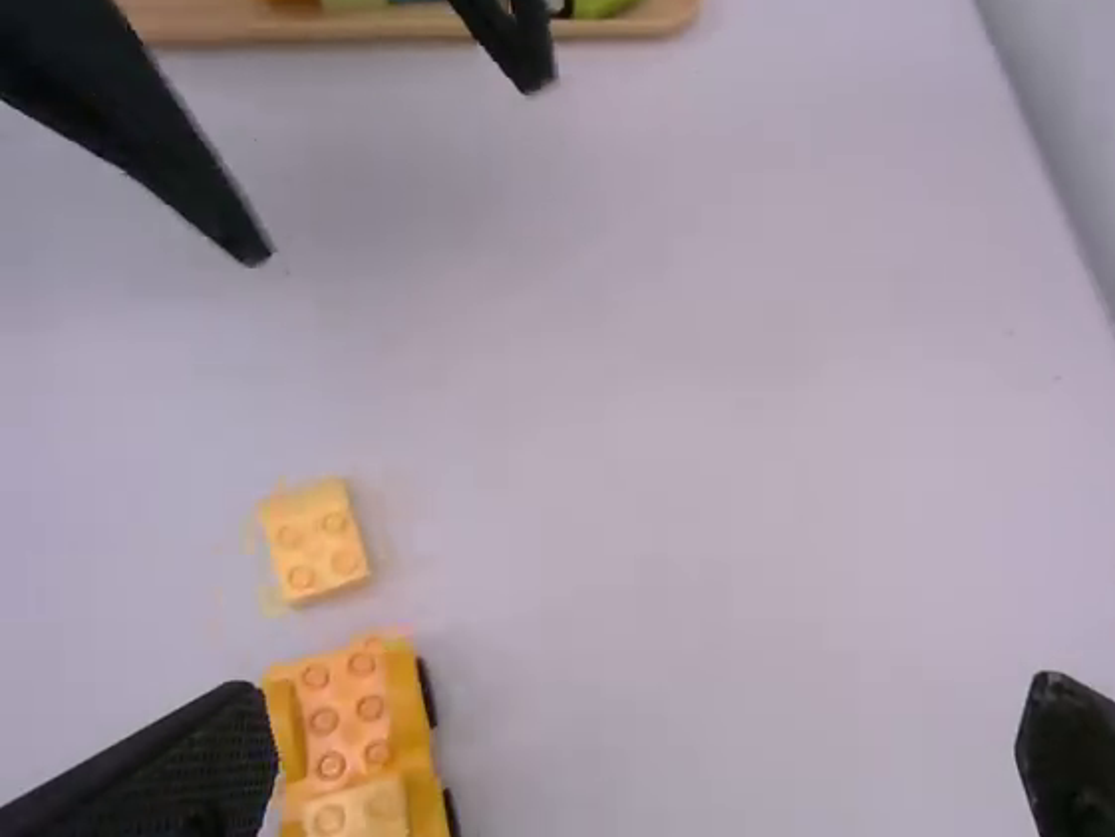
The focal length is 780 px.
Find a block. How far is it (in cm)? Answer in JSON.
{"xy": [311, 527], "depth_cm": 30.4}
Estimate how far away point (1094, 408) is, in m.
0.42
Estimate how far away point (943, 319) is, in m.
0.41
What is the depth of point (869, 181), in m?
0.43
